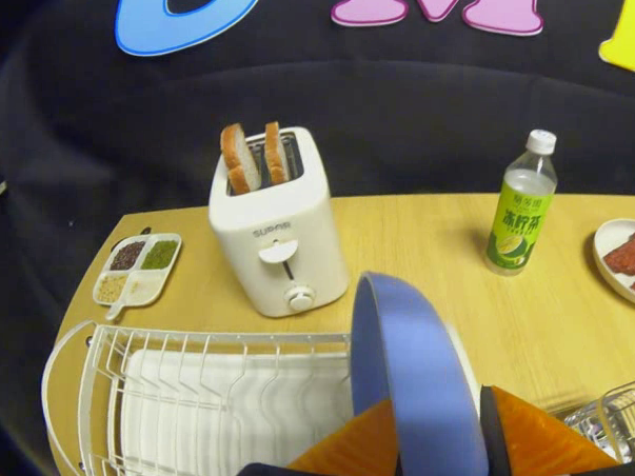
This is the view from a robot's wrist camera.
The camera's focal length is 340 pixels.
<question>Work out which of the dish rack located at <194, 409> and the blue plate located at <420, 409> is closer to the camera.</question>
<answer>the blue plate</answer>
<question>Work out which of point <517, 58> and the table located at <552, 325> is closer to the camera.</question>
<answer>the table located at <552, 325></answer>
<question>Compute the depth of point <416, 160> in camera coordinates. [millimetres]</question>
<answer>approx. 579 millimetres</answer>
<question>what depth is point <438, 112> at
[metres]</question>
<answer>approx. 0.512 metres</answer>
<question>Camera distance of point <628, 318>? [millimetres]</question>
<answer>approx. 287 millimetres</answer>
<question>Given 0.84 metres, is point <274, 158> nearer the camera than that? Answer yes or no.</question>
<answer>yes</answer>
